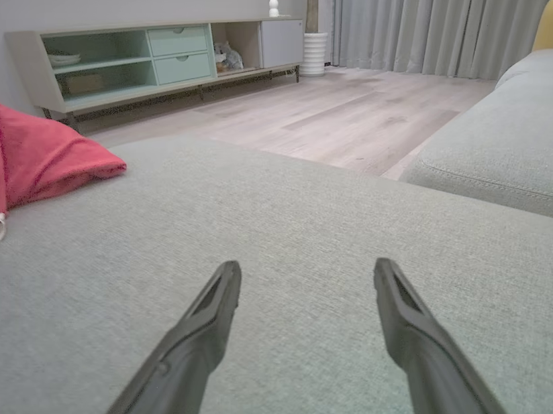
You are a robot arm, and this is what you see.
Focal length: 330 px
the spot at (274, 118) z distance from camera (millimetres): 2035
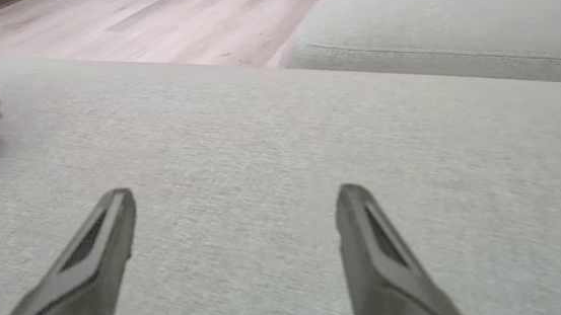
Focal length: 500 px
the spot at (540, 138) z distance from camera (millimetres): 307
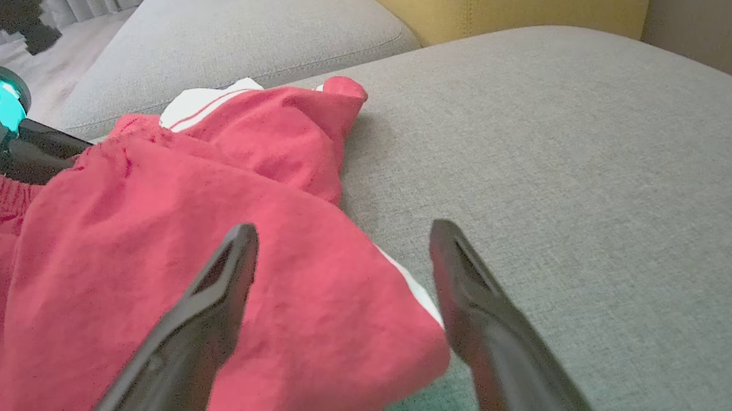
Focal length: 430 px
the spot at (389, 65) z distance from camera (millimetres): 420
